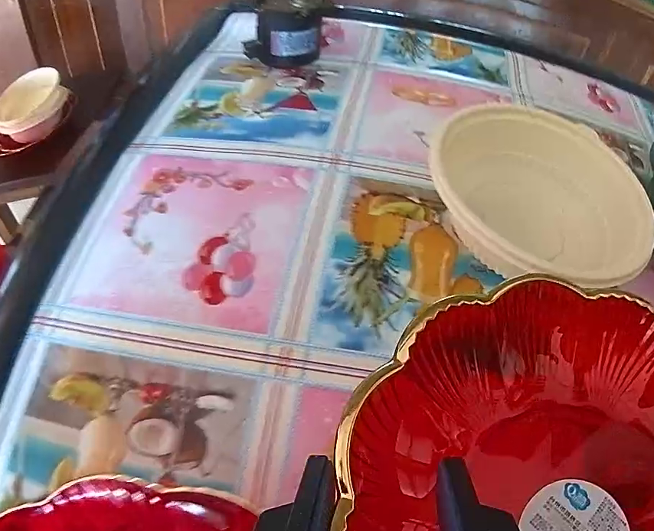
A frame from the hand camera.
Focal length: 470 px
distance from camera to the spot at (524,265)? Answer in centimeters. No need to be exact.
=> I'd estimate 21 centimeters.
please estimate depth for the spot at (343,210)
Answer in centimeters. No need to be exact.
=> The spot at (343,210) sits about 28 centimeters away.
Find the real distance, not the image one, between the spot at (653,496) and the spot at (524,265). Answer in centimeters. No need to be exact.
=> The distance is about 12 centimeters.
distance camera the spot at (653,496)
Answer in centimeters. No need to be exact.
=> Roughly 13 centimeters.
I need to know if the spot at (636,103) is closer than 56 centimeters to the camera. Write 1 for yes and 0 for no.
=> 1
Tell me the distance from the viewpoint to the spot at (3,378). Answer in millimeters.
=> The camera is 207 millimeters from the spot at (3,378).
